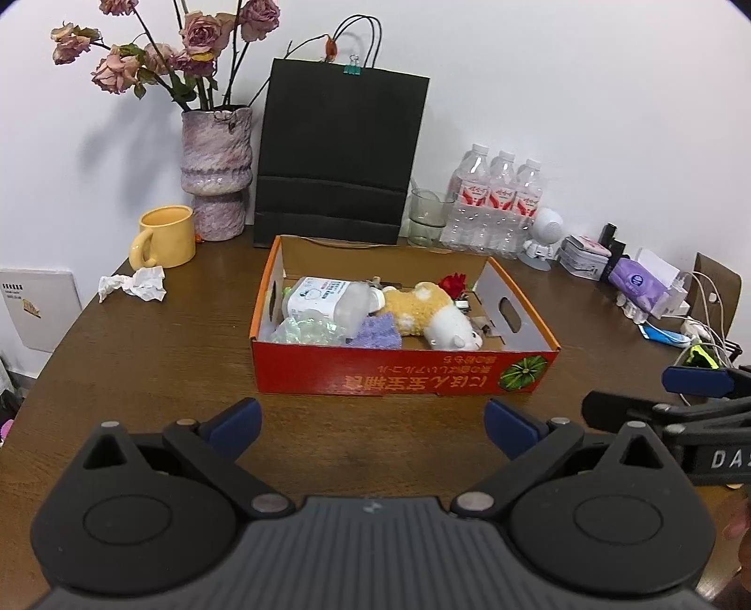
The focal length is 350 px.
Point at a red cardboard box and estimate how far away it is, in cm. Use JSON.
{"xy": [499, 363], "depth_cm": 35.6}
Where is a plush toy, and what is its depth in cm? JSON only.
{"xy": [426, 310], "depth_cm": 42.8}
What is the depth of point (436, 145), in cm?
63.9
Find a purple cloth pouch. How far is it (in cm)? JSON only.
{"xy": [642, 289], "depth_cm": 59.4}
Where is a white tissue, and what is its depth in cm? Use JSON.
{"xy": [144, 285], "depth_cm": 43.4}
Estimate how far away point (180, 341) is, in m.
0.381
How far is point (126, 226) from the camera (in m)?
0.652
